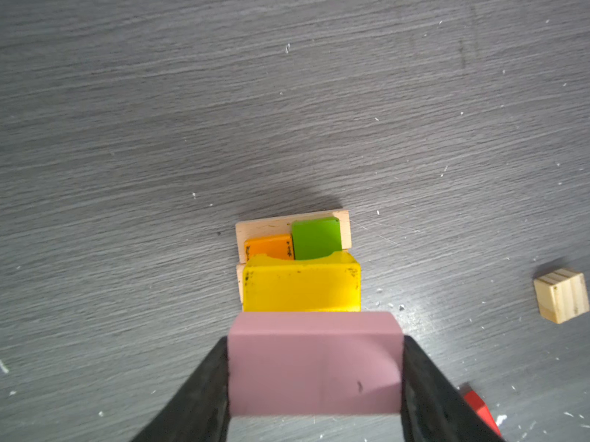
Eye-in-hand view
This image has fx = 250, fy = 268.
A straight line from the yellow block at (x=301, y=284) to the pink block at (x=314, y=344) would be 4.2 centimeters long.
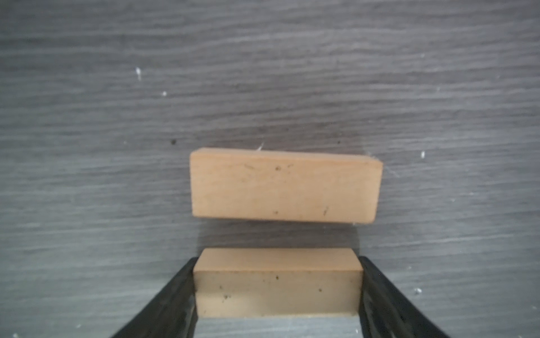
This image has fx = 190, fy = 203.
A straight line from the spot at pixel (x=276, y=211) to the short tan block at (x=278, y=282) would be 2.8 centimeters long.
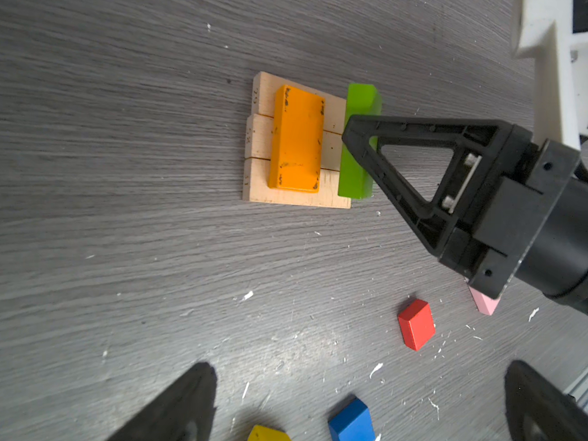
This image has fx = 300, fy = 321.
A straight line from the spot at pixel (x=176, y=86) to the orange block at (x=297, y=139) would be 7.2 centimeters long.
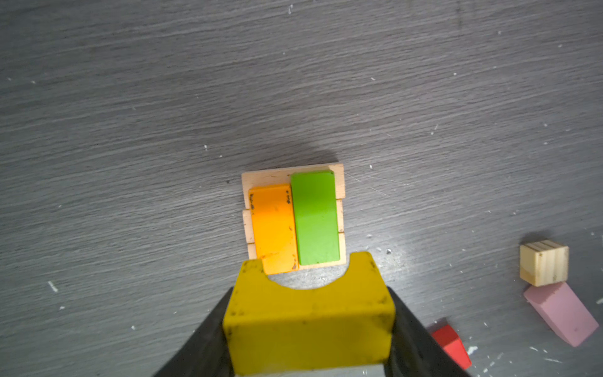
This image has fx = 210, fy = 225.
A straight line from the green block at (x=315, y=218) to the yellow block at (x=308, y=323) would be 7.8 centimeters long.
